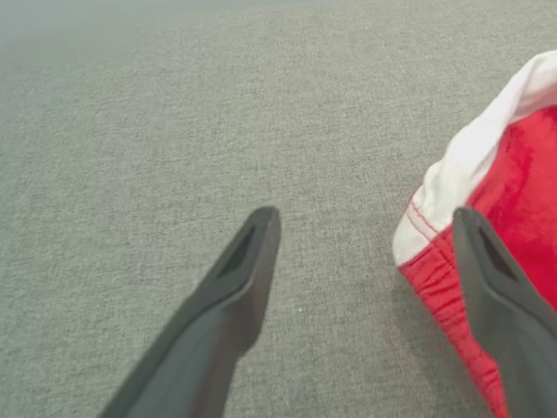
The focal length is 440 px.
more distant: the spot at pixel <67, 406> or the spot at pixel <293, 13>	The spot at pixel <293, 13>
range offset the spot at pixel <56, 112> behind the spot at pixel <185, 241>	104 millimeters
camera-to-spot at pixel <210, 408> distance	73 millimeters
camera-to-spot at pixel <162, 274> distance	194 millimeters
